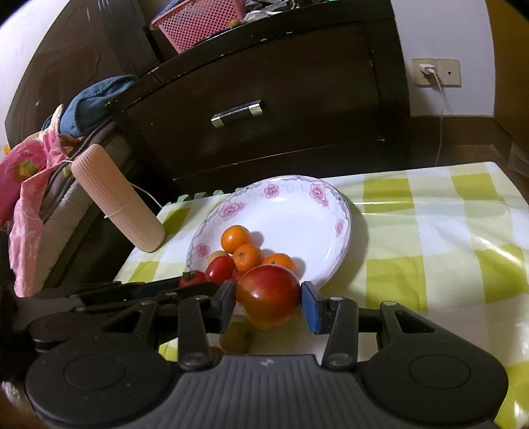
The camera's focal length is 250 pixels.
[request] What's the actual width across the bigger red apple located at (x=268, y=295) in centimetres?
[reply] 3.5 cm.
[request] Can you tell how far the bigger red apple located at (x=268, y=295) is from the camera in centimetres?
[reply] 12.8 cm.
